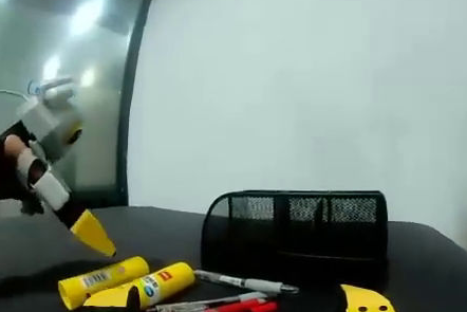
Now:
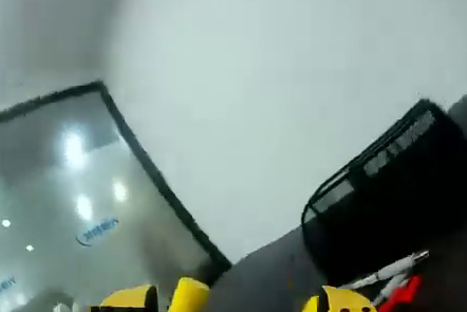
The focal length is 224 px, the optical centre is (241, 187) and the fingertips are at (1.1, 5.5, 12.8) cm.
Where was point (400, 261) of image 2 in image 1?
[268, 283]
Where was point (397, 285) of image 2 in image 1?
[256, 298]
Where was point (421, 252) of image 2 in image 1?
[290, 286]
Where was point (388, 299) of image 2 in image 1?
[240, 303]
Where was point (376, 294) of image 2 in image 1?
[233, 294]
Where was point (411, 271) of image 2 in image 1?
[273, 296]
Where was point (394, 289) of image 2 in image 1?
[251, 299]
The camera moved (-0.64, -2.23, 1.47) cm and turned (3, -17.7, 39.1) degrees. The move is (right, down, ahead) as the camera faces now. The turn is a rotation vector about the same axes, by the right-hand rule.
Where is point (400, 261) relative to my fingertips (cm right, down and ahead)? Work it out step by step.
Match in image 1: (268, 283)
Lens distortion: too large to triangulate
Depth by eye ≈ 14.8 cm
Right of the camera ≈ 13.6 cm
Down from the camera ≈ 6.3 cm
From the fingertips = (right, down, depth) - fingertips = (13.6, 6.3, 14.8) - (1.1, 5.5, 12.8) = (12.5, 0.8, 2.0) cm
If I closed now, would that point be between the fingertips? no
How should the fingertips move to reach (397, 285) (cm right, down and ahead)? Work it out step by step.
Match in image 1: (256, 298)
Lens distortion: too large to triangulate
Depth by eye ≈ 14.0 cm
Right of the camera ≈ 13.0 cm
Down from the camera ≈ 8.1 cm
From the fingertips = (right, down, depth) - fingertips = (13.0, 8.1, 14.0) - (1.1, 5.5, 12.8) = (11.9, 2.6, 1.2) cm
If I closed now, would that point be between the fingertips? no
